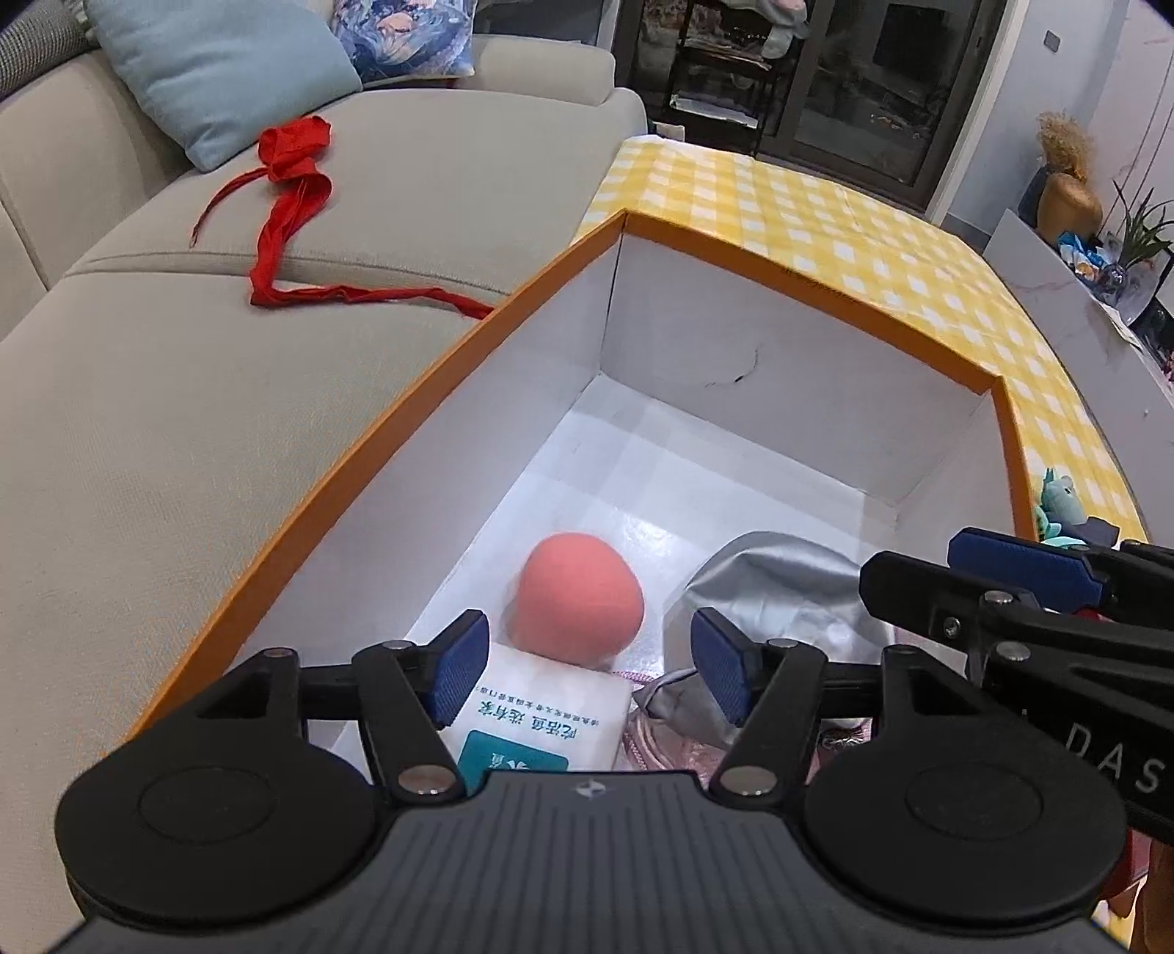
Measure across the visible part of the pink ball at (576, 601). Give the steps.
Actual size ≈ 5.2 cm
Endpoints: (558, 662), (597, 537)
Apparent size = √((597 − 558)² + (662 − 537)²) = 131 px
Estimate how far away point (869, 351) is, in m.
0.243
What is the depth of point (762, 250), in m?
0.488
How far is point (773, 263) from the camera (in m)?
0.236
